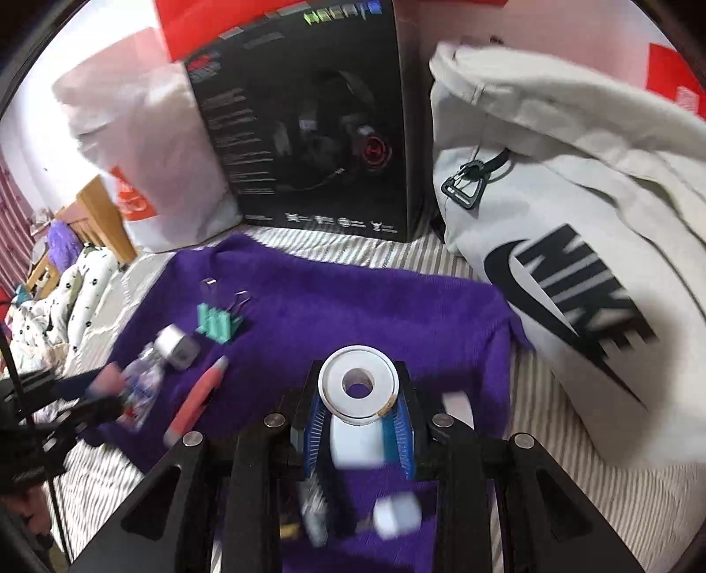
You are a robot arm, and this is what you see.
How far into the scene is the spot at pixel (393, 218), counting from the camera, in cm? 24.6 cm
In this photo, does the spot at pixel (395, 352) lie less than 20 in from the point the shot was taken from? yes
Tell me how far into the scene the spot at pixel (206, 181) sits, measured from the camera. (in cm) 26.1 cm
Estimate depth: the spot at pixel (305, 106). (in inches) 6.9 in
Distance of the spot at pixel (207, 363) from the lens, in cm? 20.2 cm
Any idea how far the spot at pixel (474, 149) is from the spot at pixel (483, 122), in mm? 34 mm
